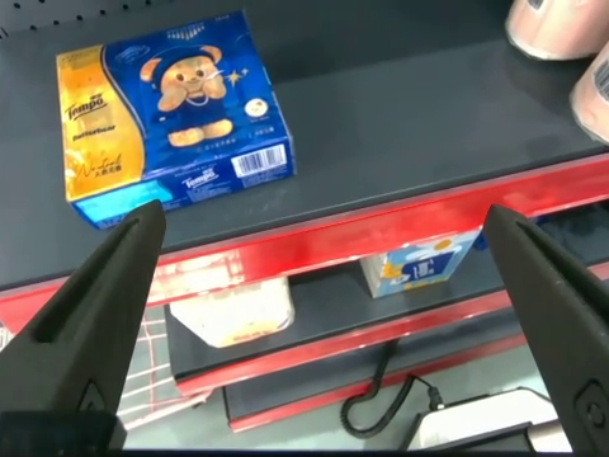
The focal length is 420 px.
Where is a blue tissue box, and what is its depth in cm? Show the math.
Location: (175, 114)
Edges: (62, 146), (272, 87)
Span in pixels = √((272 − 62)² + (146 − 87)²) = 218 px
Actual span ≈ 15.7 cm
Depth = focal length × actual span ÷ span in pixels = 420 × 15.7 ÷ 218 = 30.2 cm
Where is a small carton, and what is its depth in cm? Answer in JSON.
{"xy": [418, 267], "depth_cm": 62.3}
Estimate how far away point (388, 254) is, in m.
0.550
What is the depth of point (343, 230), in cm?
32.1
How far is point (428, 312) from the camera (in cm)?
70.4
